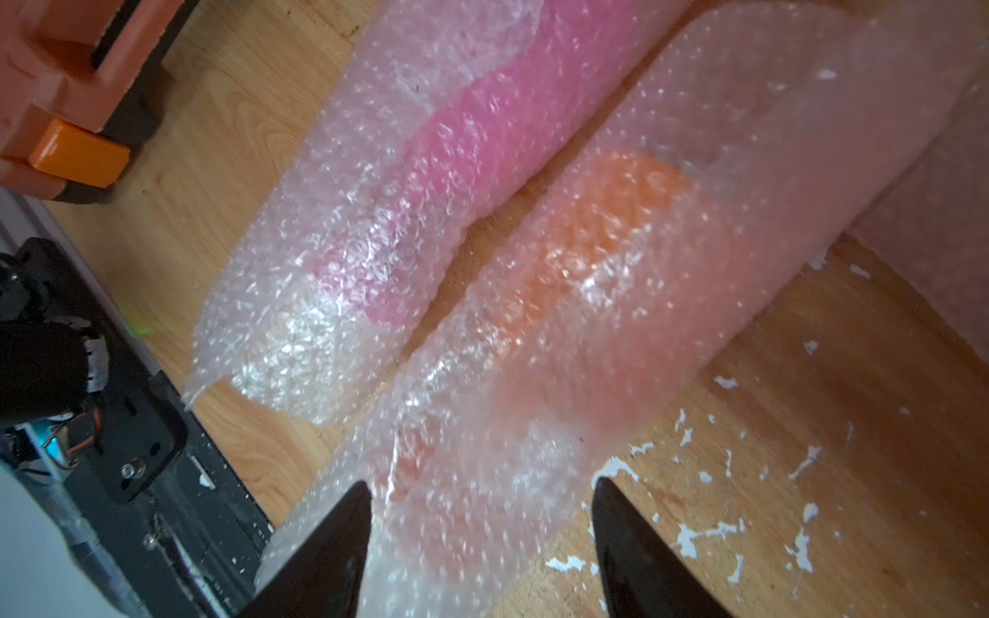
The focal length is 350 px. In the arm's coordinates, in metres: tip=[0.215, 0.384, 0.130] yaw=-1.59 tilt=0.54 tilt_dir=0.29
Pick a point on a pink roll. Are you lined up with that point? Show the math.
Pink roll: at (342, 224)
Where the gripper would land: (521, 406)
Gap right in the picture ≈ -0.066 m
Gap up in the picture ≈ 0.083 m
Picture right, in the arm's axes = (cos(yaw), sin(yaw)) = (cos(-1.59), sin(-1.59)) = (-0.019, -1.000)
Picture up, in the arm's axes = (-sin(yaw), cos(yaw)) = (1.000, -0.019)
Move = gap right × picture right + gap up × picture up = -0.066 × (-0.019, -1.000) + 0.083 × (1.000, -0.019) = (0.084, 0.064) m
Goal = tip + move = (0.215, 0.384) + (0.084, 0.064) = (0.299, 0.448) m
Distance to move = √(0.084² + 0.064²) = 0.106 m
Lined up (within 0.02 m)? 0.106 ≥ 0.02, so no
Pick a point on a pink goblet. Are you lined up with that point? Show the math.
Pink goblet: at (464, 151)
Where the gripper would land: (521, 406)
Gap right in the picture ≈ -0.017 m
Gap up in the picture ≈ 0.112 m
Picture right, in the arm's axes = (cos(yaw), sin(yaw)) = (cos(-1.59), sin(-1.59)) = (-0.019, -1.000)
Picture up, in the arm's axes = (-sin(yaw), cos(yaw)) = (1.000, -0.019)
Move = gap right × picture right + gap up × picture up = -0.017 × (-0.019, -1.000) + 0.112 × (1.000, -0.019) = (0.112, 0.015) m
Goal = tip + move = (0.215, 0.384) + (0.112, 0.015) = (0.327, 0.399) m
Distance to move = √(0.112² + 0.015²) = 0.113 m
Lined up (within 0.02 m)? 0.113 ≥ 0.02, so no
